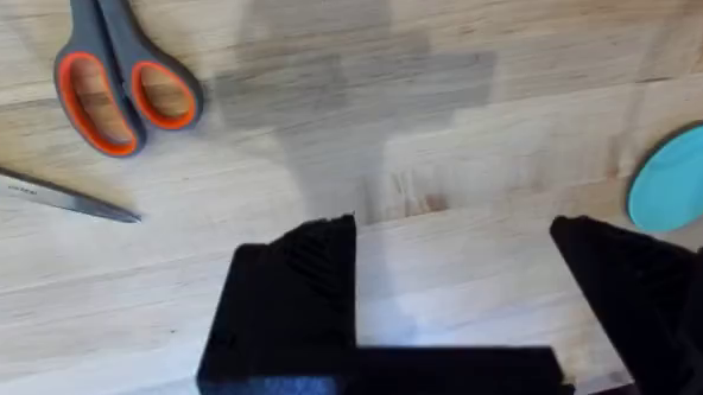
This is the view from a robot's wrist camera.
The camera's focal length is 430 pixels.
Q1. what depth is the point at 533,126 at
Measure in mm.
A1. 345 mm.

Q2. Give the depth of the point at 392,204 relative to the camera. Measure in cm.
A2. Close to 35.7 cm.

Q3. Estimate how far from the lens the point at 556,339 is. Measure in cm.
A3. Roughly 50.8 cm from the viewpoint.

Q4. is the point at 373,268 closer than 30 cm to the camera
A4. no

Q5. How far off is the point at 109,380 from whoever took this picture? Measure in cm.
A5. I'd estimate 39.4 cm.

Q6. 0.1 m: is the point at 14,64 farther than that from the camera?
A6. yes

